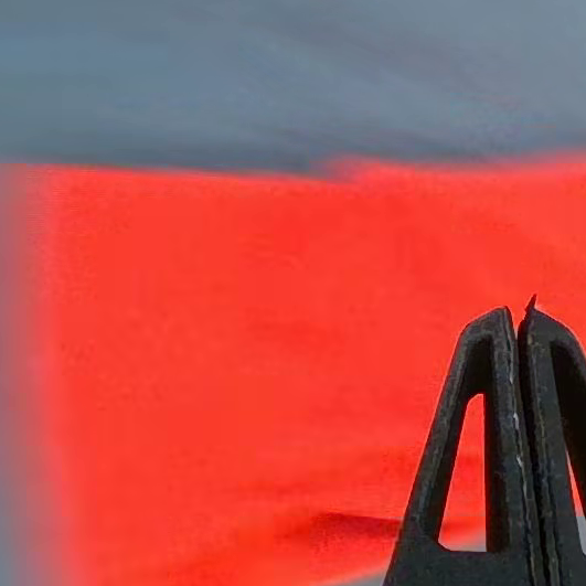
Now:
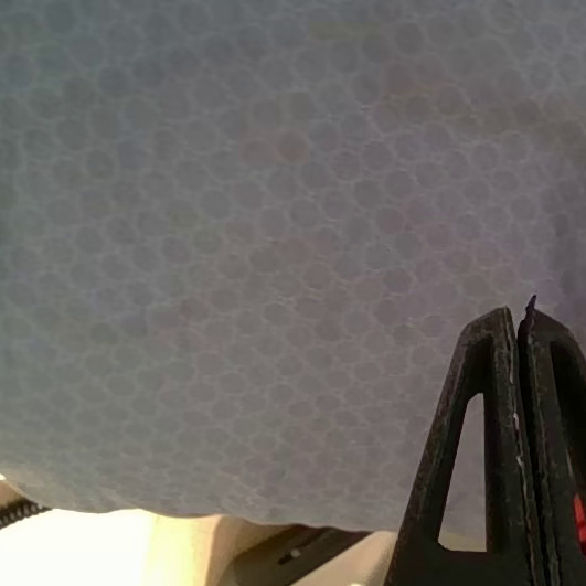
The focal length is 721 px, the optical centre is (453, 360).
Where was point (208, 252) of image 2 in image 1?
out of view
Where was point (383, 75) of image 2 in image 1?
out of view
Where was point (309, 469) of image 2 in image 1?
out of view
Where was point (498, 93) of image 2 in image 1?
out of view
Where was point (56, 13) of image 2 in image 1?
out of view
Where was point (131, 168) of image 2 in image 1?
out of view
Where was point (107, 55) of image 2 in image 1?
out of view
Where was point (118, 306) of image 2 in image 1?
out of view
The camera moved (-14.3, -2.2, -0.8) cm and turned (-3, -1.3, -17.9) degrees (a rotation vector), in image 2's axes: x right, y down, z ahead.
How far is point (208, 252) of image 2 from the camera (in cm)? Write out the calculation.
In image 1: out of view, so can't triangulate
Depth ≈ 17.3 cm
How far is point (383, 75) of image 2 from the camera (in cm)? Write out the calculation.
In image 1: out of view, so can't triangulate
Depth ≈ 16.9 cm
